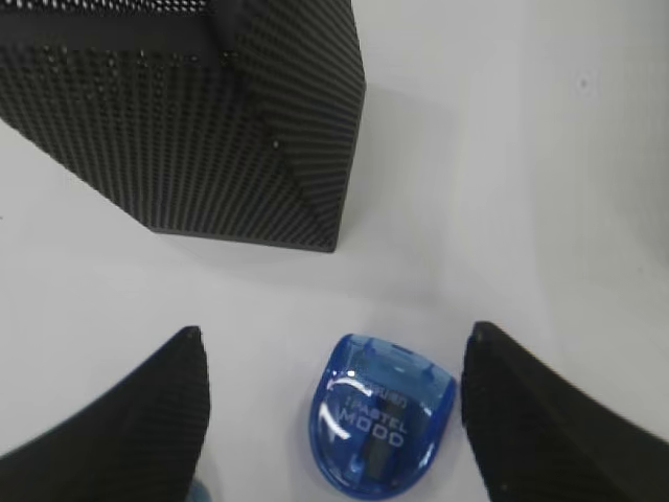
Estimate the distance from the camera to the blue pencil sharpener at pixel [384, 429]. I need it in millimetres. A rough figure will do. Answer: Roughly 139 millimeters.
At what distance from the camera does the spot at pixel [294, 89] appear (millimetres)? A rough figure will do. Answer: Roughly 118 millimeters.
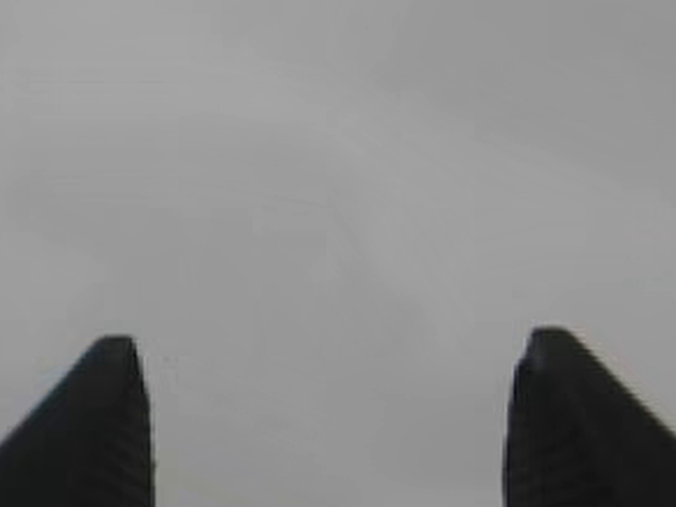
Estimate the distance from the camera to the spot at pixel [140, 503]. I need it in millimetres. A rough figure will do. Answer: Roughly 114 millimeters.
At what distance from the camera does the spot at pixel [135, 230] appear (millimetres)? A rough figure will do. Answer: Roughly 307 millimeters.
